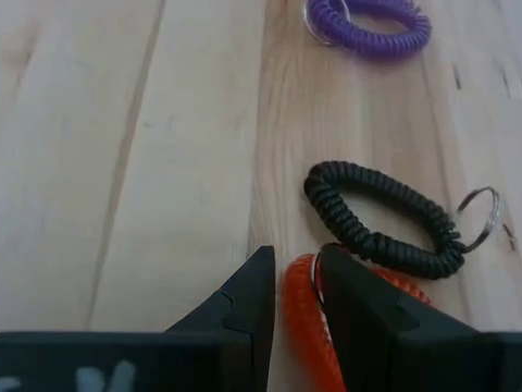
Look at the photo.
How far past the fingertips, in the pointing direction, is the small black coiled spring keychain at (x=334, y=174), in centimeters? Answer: 2.5
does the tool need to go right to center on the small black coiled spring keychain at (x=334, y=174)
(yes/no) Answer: Yes.
